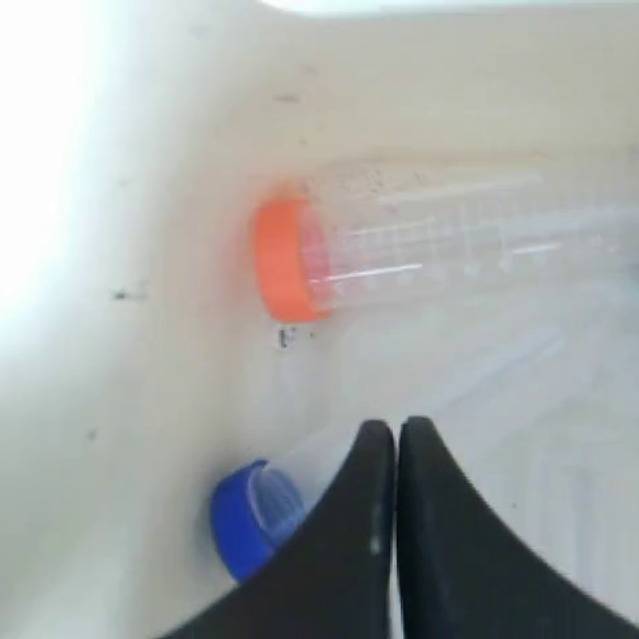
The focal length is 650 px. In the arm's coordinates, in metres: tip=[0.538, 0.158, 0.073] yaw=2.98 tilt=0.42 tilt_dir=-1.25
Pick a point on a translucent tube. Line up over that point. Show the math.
Translucent tube: at (473, 236)
Going straight down, the gripper lands at: (444, 406)
Gap right in the picture ≈ 0.008 m
Gap up in the picture ≈ 0.049 m
Picture right, in the arm's axes = (cos(yaw), sin(yaw)) = (cos(2.98), sin(2.98)) = (-0.987, 0.161)
Picture up, in the arm's axes = (-sin(yaw), cos(yaw)) = (-0.161, -0.987)
Move = gap right × picture right + gap up × picture up = 0.008 × (-0.987, 0.161) + 0.049 × (-0.161, -0.987) = (-0.016, -0.047) m
Target = tip + move = (0.538, 0.158) + (-0.016, -0.047) = (0.522, 0.111) m
Length of the move = √((-0.016)² + (-0.047)²) = 0.050 m
Lined up before the move (within 0.02 m)? 0.050 ≥ 0.02, so no
